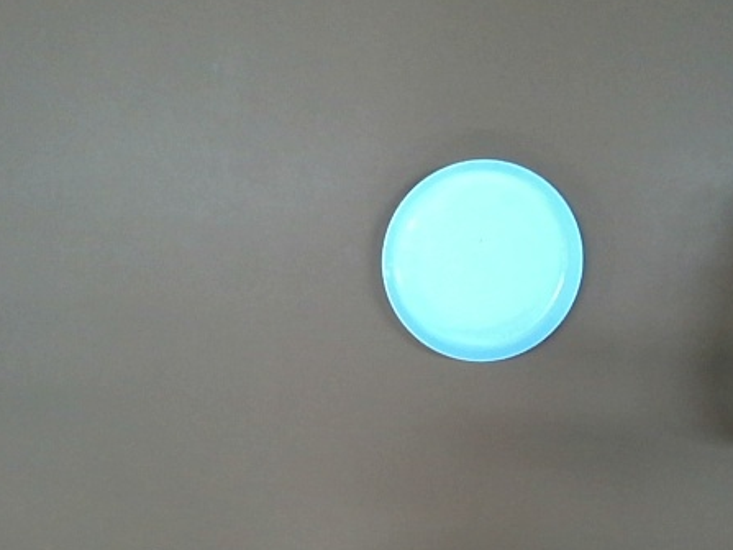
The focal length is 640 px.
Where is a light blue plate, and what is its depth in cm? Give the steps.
Pixel: (482, 252)
Edge pixels: (382, 260), (582, 260)
Size in the image = 582 - 382 = 200 px
True size ≈ 18.6 cm
Depth = focal length * true size / size in the image = 640 * 18.6 / 200 = 59.5 cm
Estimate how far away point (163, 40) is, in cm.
58.5
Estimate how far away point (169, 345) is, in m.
0.632
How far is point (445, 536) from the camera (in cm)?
65.5
